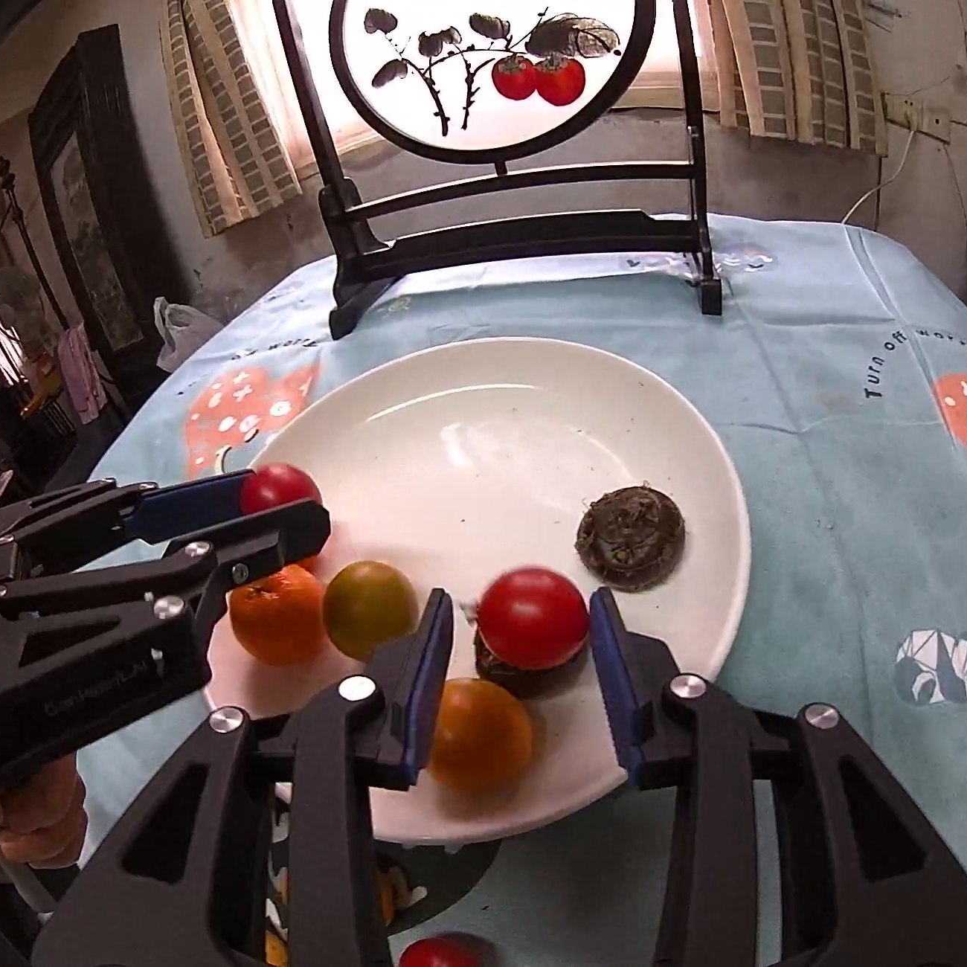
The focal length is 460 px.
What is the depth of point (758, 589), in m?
0.168
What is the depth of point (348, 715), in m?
0.068
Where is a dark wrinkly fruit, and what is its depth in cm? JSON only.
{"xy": [631, 535], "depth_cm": 16.9}
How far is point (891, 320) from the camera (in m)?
0.261
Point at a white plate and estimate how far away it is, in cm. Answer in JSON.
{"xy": [457, 465], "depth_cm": 24.2}
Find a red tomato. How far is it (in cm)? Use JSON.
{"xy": [532, 616], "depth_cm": 10.6}
